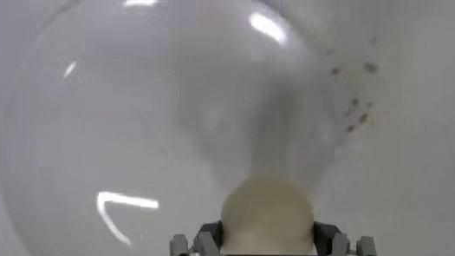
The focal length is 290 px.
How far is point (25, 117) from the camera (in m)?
0.253
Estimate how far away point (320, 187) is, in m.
0.310
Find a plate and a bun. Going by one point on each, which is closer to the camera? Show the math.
Plate: at (104, 139), depth ≈ 27.5 cm
Bun: at (266, 214), depth ≈ 22.1 cm
Depths: 22.1 < 27.5
Closer to the camera: bun
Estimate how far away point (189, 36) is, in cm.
27.5
